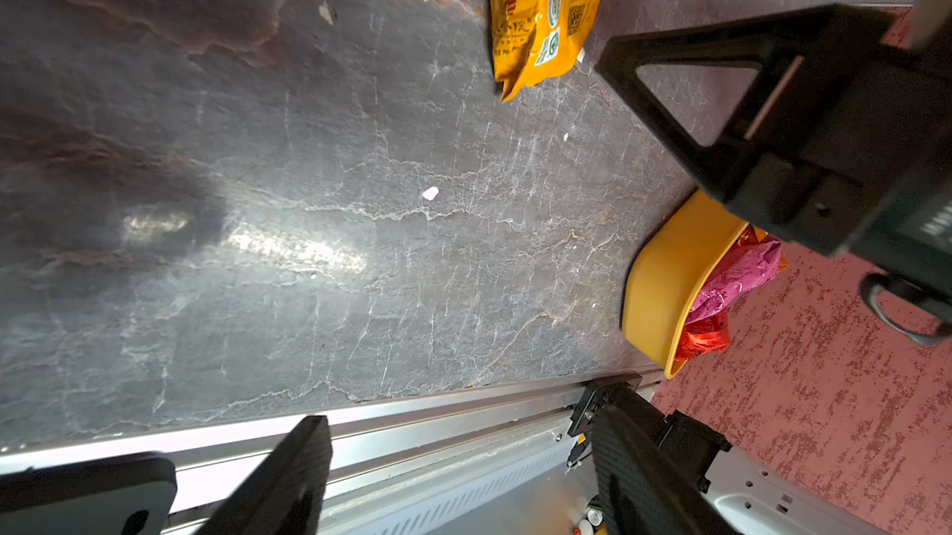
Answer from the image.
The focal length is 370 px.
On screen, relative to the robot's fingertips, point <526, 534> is lower.
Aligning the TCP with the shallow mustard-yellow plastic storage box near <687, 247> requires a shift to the right.
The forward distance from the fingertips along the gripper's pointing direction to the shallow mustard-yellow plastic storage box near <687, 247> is 25 cm.
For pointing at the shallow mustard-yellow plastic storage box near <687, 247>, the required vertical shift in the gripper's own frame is down.
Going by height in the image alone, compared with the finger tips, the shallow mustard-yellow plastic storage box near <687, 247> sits higher.
